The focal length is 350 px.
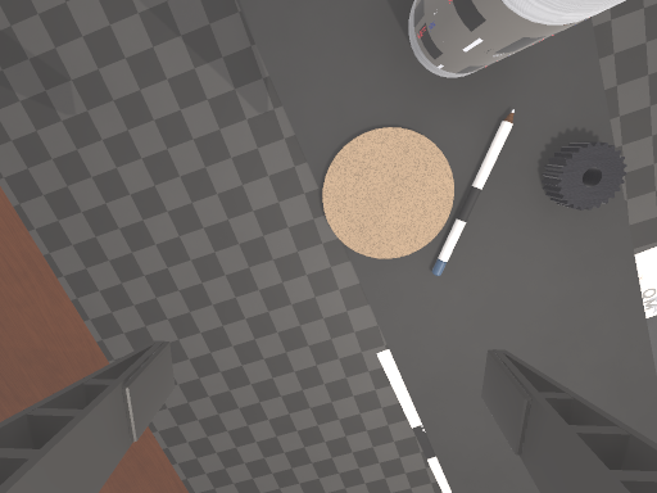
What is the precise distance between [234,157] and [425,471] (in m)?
0.337

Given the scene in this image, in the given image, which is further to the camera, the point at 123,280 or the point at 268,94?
the point at 123,280

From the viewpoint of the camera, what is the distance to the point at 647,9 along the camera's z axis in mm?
221

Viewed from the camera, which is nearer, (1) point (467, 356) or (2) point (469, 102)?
(2) point (469, 102)

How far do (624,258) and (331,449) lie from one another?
0.977ft

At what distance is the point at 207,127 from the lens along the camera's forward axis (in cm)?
24.3

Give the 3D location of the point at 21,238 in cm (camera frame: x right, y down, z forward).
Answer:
(-94.1, -2.6, 105.7)

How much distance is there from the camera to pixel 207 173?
0.827ft

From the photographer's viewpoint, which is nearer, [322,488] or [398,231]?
[398,231]

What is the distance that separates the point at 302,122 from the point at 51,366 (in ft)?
4.680

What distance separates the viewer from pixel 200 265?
0.273 meters

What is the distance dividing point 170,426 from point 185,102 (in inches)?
11.15

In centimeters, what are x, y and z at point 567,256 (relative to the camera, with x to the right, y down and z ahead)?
(18.6, 0.7, 26.8)

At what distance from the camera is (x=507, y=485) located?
1.107ft

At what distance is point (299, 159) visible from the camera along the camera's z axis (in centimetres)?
24.9

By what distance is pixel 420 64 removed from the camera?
0.751ft

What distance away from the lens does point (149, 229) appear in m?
0.265

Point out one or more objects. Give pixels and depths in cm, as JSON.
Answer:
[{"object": "pen", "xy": [474, 193], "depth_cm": 24.7}, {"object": "gear", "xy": [596, 180], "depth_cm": 23.6}, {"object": "coaster", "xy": [388, 193], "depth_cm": 25.0}]
